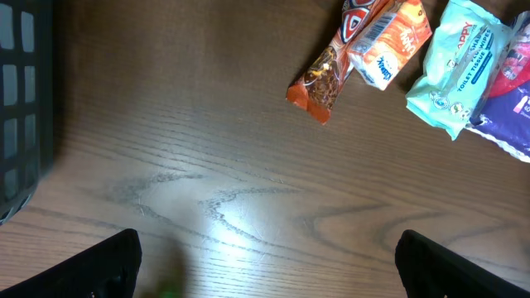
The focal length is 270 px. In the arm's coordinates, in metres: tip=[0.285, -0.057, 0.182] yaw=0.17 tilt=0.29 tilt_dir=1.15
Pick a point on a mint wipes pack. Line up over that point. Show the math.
Mint wipes pack: at (472, 34)
Going straight down, the gripper lands at: (236, 141)
Gap right in the picture ≈ 0.219 m
Gap up in the picture ≈ 0.105 m
Picture right, in the arm's axes = (cos(yaw), sin(yaw)) = (cos(0.17), sin(0.17)) = (0.986, 0.169)
Picture up, in the arm's axes = (-sin(yaw), cos(yaw)) = (-0.169, 0.986)
Move = gap right × picture right + gap up × picture up = 0.219 × (0.986, 0.169) + 0.105 × (-0.169, 0.986) = (0.198, 0.141) m
New position = tip + move = (0.285, -0.057) + (0.198, 0.141) = (0.483, 0.084) m
Distance to move = √(0.198² + 0.141²) = 0.243 m
Lined up to begin with (within 0.02 m)? 0.243 ≥ 0.02, so no
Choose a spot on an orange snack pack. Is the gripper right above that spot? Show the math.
Orange snack pack: at (391, 40)
Going straight down, the gripper lands at: (236, 141)
Gap right in the picture ≈ 0.135 m
Gap up in the picture ≈ 0.097 m
Picture right, in the arm's axes = (cos(yaw), sin(yaw)) = (cos(0.17), sin(0.17)) = (0.986, 0.169)
Picture up, in the arm's axes = (-sin(yaw), cos(yaw)) = (-0.169, 0.986)
Move = gap right × picture right + gap up × picture up = 0.135 × (0.986, 0.169) + 0.097 × (-0.169, 0.986) = (0.117, 0.118) m
New position = tip + move = (0.285, -0.057) + (0.117, 0.118) = (0.402, 0.061) m
Distance to move = √(0.117² + 0.118²) = 0.166 m
Lined up (within 0.02 m)? 0.166 ≥ 0.02, so no
